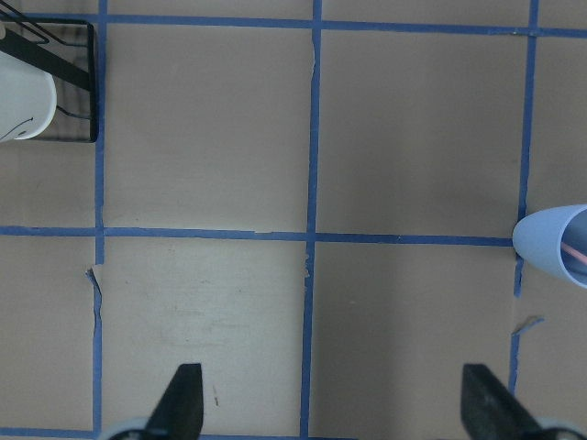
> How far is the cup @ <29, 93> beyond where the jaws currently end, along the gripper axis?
22.2 centimetres.
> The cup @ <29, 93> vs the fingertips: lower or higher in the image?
Higher.
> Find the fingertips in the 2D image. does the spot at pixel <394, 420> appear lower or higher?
Lower.
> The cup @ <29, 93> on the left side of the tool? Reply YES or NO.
YES.
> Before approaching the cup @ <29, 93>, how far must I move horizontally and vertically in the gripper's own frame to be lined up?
24.4 centimetres to the left; 14.4 centimetres up.
